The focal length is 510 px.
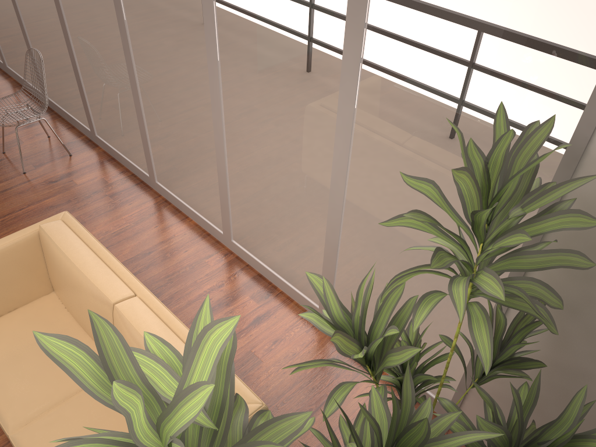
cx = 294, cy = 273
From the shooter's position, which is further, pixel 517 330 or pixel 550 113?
pixel 517 330

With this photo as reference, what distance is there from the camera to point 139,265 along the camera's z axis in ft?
12.6

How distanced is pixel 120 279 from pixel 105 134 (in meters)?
2.60

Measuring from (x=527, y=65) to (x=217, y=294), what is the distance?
250 cm

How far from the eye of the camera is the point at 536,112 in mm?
1754

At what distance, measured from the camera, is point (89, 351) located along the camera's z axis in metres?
0.97

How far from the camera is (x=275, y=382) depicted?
3.15 m

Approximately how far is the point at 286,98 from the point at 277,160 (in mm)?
408

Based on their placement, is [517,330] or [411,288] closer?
[517,330]

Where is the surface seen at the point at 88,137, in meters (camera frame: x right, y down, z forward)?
(-2.04, -1.35, 5.10)

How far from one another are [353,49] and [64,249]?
5.79 ft

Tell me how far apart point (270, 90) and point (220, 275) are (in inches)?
59.7

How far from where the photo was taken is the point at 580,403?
4.70 feet

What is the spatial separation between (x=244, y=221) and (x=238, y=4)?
1.43 m

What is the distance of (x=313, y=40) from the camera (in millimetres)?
2331

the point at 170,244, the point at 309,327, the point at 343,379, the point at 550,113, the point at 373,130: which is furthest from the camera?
the point at 170,244

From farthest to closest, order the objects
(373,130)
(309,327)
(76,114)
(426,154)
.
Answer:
(76,114) → (309,327) → (373,130) → (426,154)

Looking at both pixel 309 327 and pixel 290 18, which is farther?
pixel 309 327

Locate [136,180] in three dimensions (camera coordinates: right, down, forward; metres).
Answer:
(-1.41, -0.83, 4.60)

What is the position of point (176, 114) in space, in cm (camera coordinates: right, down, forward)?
(-82, -110, 358)

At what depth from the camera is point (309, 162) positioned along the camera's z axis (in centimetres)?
277

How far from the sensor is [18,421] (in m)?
2.48

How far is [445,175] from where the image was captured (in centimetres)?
216
